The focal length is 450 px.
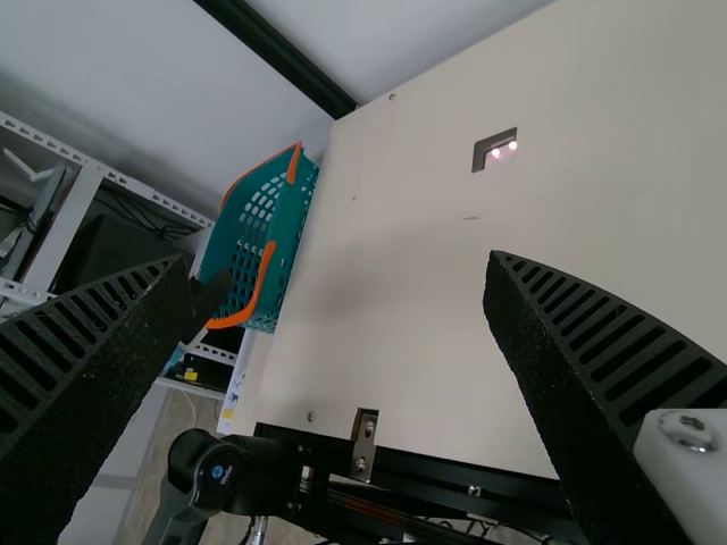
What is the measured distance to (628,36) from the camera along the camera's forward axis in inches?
19.57

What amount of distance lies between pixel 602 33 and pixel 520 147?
16.0 cm

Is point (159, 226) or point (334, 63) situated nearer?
point (334, 63)

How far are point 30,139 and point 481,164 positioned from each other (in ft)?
3.65

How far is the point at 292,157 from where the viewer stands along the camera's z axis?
0.86 metres

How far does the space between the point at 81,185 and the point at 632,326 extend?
1378 millimetres

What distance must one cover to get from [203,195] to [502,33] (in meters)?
1.07

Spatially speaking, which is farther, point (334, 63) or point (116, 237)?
point (116, 237)

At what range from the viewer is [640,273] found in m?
0.39

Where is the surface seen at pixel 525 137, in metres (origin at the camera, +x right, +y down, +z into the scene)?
(0.198, -0.165, 0.547)

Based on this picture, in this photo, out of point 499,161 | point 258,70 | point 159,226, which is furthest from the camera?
point 159,226

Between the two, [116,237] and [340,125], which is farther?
[116,237]

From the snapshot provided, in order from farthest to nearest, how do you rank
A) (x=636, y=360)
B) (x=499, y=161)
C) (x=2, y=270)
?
(x=2, y=270) > (x=499, y=161) > (x=636, y=360)

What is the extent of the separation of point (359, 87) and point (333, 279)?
41.4 centimetres

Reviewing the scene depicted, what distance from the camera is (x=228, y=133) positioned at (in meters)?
1.10

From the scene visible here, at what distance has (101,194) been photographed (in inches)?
52.32

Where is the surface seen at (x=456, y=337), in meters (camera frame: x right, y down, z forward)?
(0.103, 0.074, 0.505)

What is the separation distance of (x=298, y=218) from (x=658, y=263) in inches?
23.44

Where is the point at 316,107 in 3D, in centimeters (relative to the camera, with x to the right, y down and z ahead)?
(-10.4, -35.4, 95.5)

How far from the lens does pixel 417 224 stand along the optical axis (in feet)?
2.04

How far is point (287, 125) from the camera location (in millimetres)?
1031

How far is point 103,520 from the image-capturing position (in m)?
2.43

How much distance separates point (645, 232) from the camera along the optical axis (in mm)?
403
